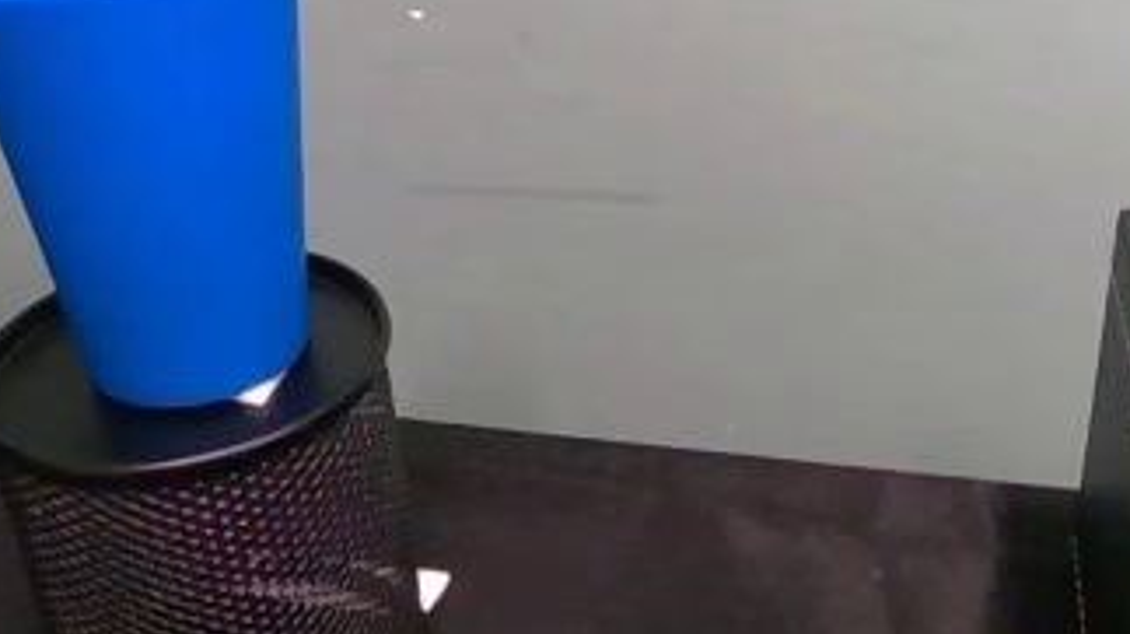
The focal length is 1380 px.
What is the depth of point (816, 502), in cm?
35.8
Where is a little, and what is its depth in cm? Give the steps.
Pixel: (152, 155)
Opposite edges: (8, 166), (302, 153)
Size in the image = √((302 − 8)² + (166 − 153)²) = 294 px
Physical size ≈ 5.1 cm
Distance = focal length × physical size ÷ size in the image = 1380 × 5.1 ÷ 294 = 23.9 cm
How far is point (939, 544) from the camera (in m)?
0.338
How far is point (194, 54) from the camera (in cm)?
22.1
